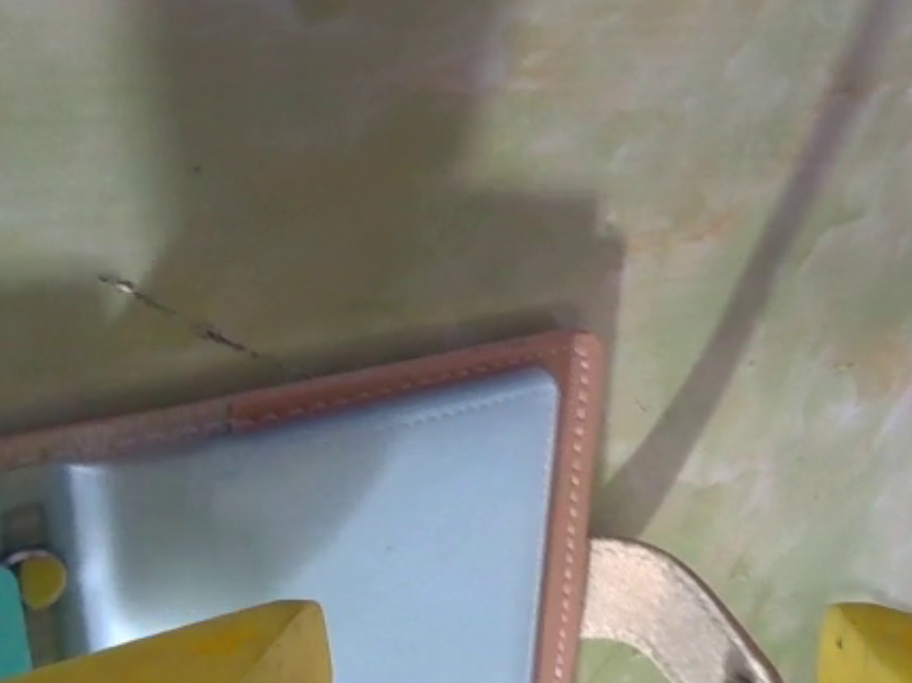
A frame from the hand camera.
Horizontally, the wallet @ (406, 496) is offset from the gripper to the left.
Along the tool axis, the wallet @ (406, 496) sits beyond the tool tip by 14 millimeters.
